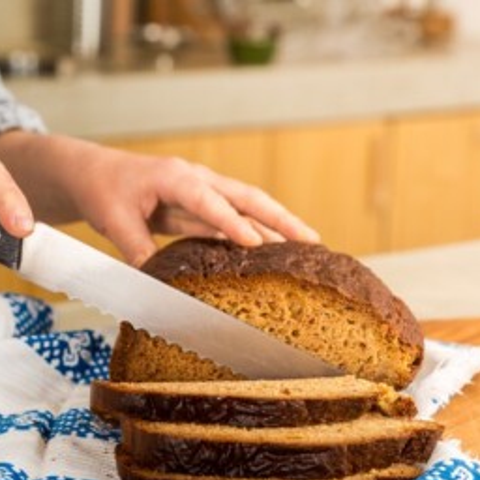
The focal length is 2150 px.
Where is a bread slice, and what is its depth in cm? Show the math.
Pixel: (248, 402)
Edges: (90, 402), (409, 402)
Apparent size = 409 − 90 = 319 px
Physical size ≈ 14.9 cm
Depth = focal length × physical size / apparent size = 2150 × 14.9 / 319 = 100.4 cm
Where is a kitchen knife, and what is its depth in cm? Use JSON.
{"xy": [89, 274], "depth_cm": 104.9}
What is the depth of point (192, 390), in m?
1.00
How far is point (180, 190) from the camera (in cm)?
117.2
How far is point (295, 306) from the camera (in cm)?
110.6
